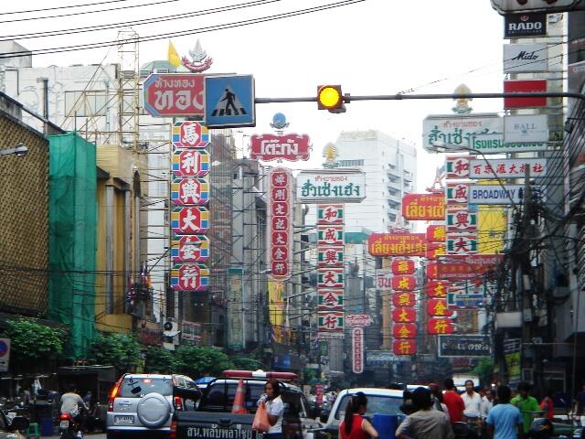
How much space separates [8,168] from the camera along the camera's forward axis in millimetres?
45688

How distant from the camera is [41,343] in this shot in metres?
43.8

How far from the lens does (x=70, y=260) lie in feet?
172

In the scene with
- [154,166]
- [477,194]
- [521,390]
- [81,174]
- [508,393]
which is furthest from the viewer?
[154,166]

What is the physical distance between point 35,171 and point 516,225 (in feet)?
62.7

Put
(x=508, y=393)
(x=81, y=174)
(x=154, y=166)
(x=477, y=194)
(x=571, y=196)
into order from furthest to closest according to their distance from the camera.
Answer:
(x=154, y=166) → (x=81, y=174) → (x=477, y=194) → (x=571, y=196) → (x=508, y=393)

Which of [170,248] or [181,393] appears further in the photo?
[170,248]

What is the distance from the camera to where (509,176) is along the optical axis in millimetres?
42656

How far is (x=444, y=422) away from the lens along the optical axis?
517 inches

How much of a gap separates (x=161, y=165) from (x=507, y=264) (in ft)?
106

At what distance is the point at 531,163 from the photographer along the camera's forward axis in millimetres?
42906

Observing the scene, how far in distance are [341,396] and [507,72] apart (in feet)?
89.7

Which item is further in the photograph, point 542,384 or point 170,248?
point 170,248

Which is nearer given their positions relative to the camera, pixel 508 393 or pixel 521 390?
pixel 508 393

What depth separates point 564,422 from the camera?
24.4m

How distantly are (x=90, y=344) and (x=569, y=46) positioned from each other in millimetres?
25245

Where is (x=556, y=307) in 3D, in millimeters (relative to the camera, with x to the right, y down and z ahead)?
(9615, 3216, 46156)

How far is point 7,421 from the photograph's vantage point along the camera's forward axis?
14820 mm

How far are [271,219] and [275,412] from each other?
57.1 metres

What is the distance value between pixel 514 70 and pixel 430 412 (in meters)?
33.6

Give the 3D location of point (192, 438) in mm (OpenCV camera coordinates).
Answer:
(-1396, 3053, 17656)

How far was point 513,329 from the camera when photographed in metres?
52.0

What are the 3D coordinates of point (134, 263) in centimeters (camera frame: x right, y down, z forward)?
(-807, 227, 6475)
